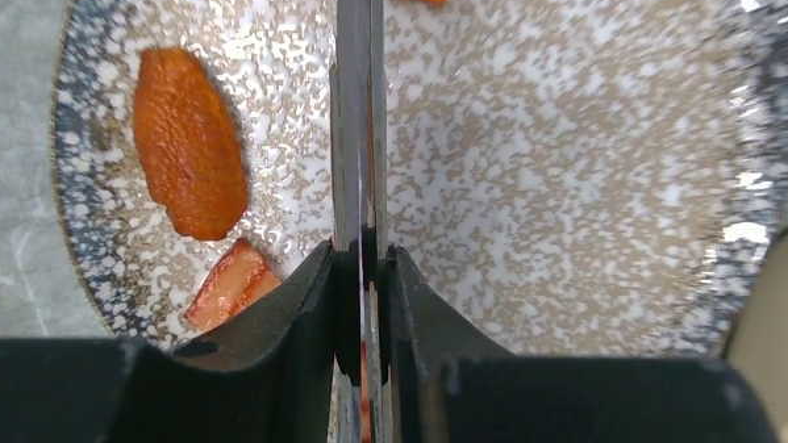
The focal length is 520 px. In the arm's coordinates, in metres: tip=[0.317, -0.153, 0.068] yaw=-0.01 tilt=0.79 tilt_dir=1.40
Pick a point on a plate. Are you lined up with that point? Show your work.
Plate: at (593, 104)
Where the gripper would land, going straight down: (352, 227)
Offset right in the picture ≈ 0.095 m
Offset up in the picture ≈ 0.048 m
Picture right, in the arm's axes = (cos(yaw), sin(yaw)) = (cos(-0.01), sin(-0.01)) = (1.000, -0.010)
Picture up, in the arm's axes = (-sin(yaw), cos(yaw)) = (0.010, 1.000)
Move = offset right · picture right + offset up · picture up = 0.095 · (1.000, -0.010) + 0.048 · (0.010, 1.000) = (0.095, 0.047) m
Target = tip + move = (0.317, -0.153) + (0.095, 0.047) = (0.412, -0.106) m
Distance to move = √(0.095² + 0.047²) = 0.106 m
Lined up (within 0.02 m)? 0.106 ≥ 0.02, so no
